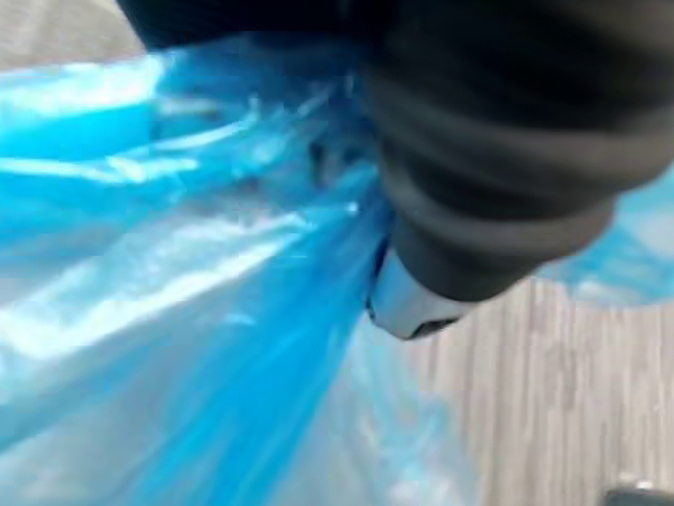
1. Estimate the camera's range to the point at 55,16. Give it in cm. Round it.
57
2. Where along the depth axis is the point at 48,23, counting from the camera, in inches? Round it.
22
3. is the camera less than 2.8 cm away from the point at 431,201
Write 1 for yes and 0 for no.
0
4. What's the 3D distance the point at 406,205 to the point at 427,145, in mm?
13
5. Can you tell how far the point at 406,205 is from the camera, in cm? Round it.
7
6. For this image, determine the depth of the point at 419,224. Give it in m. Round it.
0.07
